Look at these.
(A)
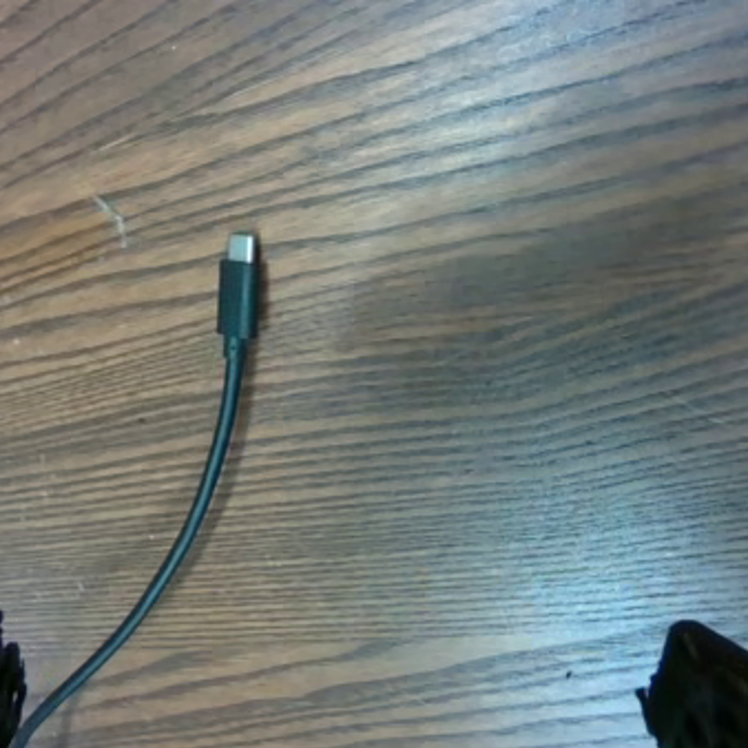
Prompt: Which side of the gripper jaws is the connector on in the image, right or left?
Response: Left

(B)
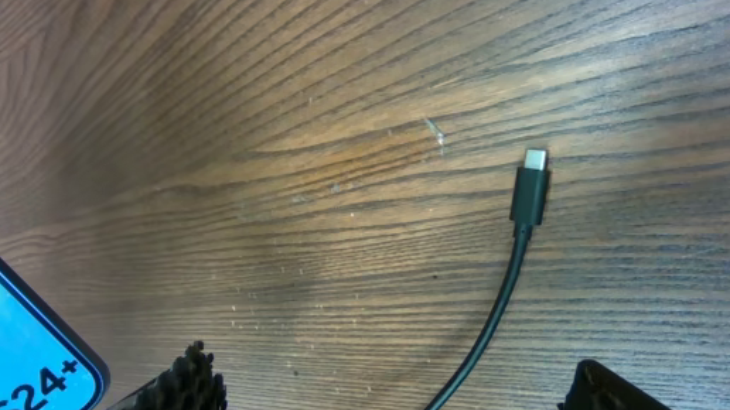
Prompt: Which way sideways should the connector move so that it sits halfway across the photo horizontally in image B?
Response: Left

